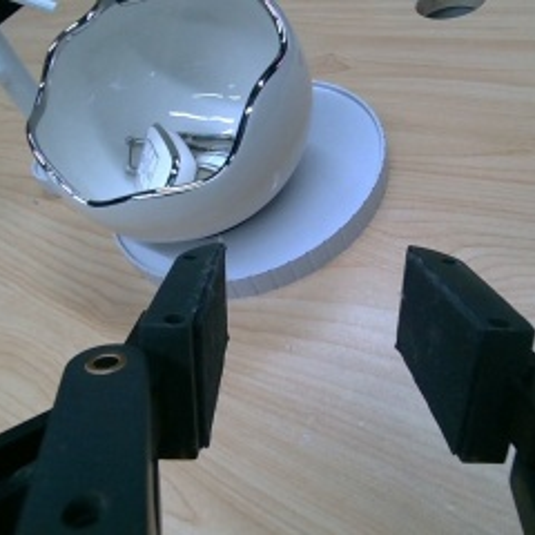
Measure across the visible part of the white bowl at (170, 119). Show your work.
Physical span: about 13.5 cm
Edge pixels: (30, 121), (308, 121)
Span in pixels = 308 - 30 = 278 px
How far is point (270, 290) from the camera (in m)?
0.244
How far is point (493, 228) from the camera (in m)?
0.231
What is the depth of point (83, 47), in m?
0.248
